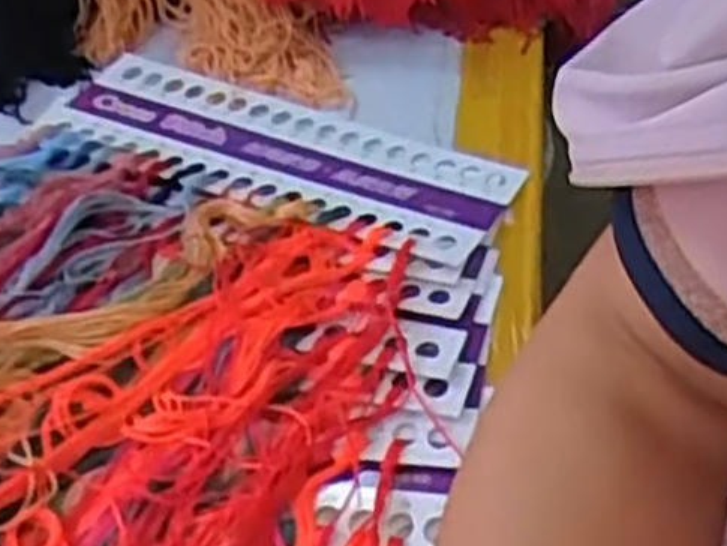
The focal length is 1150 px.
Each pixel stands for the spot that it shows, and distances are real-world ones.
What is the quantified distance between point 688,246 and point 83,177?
356 mm

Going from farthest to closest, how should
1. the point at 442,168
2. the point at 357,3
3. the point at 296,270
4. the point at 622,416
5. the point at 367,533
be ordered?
the point at 357,3 → the point at 442,168 → the point at 296,270 → the point at 367,533 → the point at 622,416

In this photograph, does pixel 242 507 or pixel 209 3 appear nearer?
pixel 242 507

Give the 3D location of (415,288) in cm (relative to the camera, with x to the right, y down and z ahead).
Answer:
(2.3, 0.7, 50.2)

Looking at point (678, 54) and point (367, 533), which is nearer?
point (678, 54)

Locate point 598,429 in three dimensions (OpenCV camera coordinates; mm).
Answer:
(68, 45, 332)

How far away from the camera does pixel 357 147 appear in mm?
580

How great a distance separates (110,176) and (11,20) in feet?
0.532

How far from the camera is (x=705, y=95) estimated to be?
0.824ft

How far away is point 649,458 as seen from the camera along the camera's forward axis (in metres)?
0.334

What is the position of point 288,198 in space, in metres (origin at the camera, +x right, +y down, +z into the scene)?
(-0.035, -0.035, 0.549)

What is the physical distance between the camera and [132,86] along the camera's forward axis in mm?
636

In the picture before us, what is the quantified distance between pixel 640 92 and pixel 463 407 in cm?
20.4

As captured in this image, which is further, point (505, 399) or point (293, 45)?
point (293, 45)

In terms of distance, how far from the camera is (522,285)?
0.503 meters

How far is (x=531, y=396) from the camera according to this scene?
0.337 metres

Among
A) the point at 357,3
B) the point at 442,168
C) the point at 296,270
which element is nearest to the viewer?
the point at 296,270

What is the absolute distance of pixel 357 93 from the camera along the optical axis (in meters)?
0.619

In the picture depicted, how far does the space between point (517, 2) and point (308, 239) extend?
0.231m

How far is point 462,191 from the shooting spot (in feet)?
1.818

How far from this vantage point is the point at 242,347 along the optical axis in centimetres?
46.9

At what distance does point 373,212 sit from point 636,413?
0.230 meters

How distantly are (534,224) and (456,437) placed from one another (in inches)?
4.97
